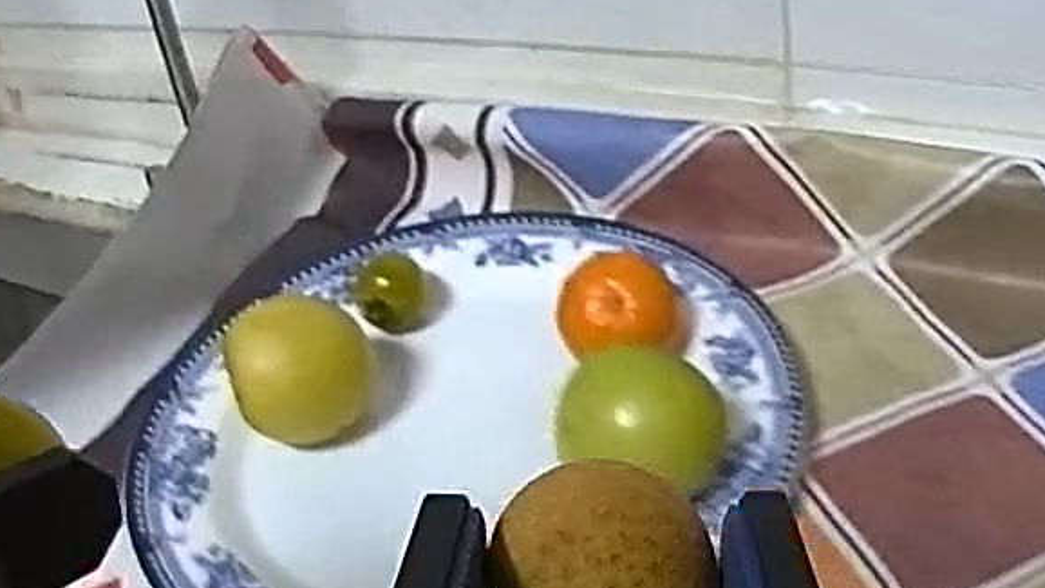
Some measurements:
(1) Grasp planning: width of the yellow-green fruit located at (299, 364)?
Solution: approx. 1.8 inches
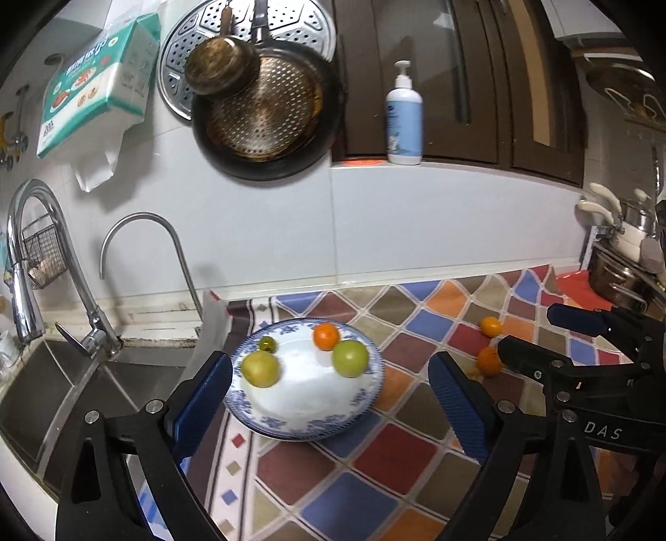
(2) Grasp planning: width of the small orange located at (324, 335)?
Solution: approx. 1.5 inches
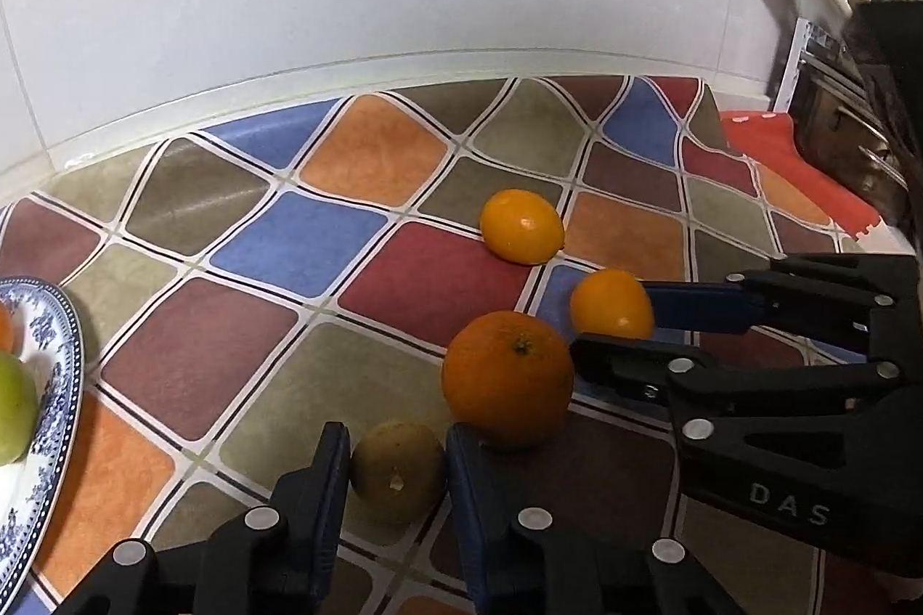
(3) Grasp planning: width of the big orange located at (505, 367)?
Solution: approx. 1.5 inches
